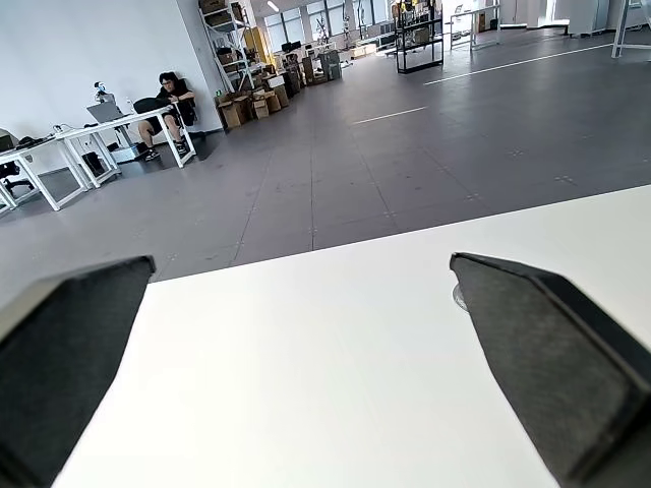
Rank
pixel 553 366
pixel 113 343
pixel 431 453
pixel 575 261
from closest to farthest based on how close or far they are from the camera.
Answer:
pixel 553 366 < pixel 113 343 < pixel 431 453 < pixel 575 261

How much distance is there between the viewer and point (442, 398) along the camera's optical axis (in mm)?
249

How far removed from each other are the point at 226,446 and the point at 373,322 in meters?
0.178

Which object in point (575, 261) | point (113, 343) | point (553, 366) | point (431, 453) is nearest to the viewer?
point (553, 366)

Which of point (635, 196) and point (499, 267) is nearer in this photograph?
point (499, 267)

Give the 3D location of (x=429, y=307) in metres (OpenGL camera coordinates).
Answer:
(0.113, -0.053, -0.330)

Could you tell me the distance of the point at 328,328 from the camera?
34.2cm

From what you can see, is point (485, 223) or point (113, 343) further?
point (485, 223)

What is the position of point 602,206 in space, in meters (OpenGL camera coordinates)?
(0.357, 0.066, -0.394)

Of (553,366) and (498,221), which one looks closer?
(553,366)

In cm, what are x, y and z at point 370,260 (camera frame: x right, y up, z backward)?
(6.3, -0.3, -42.2)

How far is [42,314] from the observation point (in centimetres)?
5.8

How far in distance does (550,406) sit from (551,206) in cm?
45.5

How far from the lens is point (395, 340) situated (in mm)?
308

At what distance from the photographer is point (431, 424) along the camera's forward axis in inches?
9.26

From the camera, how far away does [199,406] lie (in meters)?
0.301

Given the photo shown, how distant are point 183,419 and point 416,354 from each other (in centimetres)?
22.9

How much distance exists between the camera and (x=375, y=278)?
1.284ft

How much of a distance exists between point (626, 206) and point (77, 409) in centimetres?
54.4

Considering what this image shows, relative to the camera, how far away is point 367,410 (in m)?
0.256

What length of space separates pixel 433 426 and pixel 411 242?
251mm

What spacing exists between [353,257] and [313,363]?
0.174 meters

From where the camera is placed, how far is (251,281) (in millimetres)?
448
